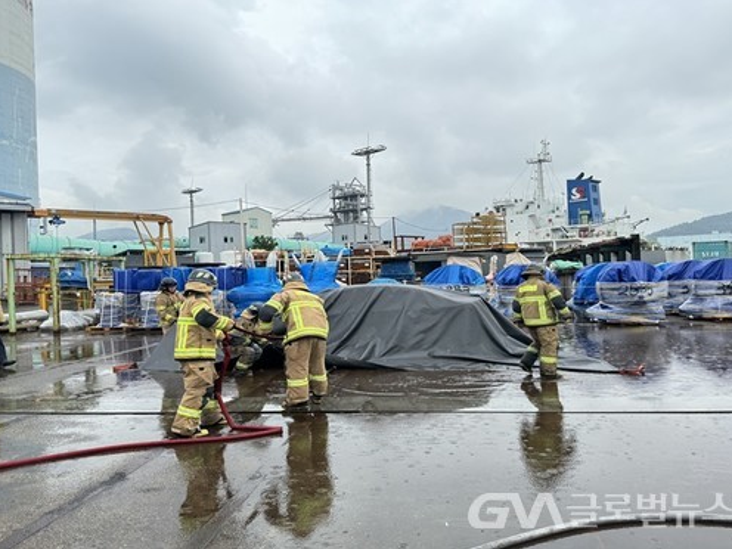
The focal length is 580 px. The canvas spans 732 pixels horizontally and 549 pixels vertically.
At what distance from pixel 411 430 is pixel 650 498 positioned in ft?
7.05

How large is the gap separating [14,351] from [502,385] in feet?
33.4

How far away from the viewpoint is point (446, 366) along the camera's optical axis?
26.9 feet

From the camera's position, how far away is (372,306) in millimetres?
8720

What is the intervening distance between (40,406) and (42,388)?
1.27 m

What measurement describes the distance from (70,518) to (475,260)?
67.3ft

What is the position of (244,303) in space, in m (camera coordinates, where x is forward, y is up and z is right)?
(11.76, -0.58, -2.46)

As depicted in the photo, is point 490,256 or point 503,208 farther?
point 503,208

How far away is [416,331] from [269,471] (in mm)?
4634

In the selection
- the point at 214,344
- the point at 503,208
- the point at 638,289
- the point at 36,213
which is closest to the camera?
the point at 214,344

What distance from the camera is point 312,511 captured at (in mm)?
3508

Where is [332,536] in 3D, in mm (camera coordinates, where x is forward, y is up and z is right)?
(3160, -1429, -180)

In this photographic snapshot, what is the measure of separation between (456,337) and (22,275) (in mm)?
33218

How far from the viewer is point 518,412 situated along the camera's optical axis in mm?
5675

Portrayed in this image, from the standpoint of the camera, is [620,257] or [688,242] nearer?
[620,257]

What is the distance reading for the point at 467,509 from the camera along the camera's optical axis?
342cm

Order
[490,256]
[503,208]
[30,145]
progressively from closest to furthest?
[490,256]
[503,208]
[30,145]

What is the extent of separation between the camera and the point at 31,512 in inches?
143

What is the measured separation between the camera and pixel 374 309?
8.71 metres

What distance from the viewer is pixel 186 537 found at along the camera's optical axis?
3.21 m

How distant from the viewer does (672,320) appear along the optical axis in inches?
555

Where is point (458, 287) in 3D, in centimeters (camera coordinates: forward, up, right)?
(1539, -33, 247)

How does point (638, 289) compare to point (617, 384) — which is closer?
point (617, 384)
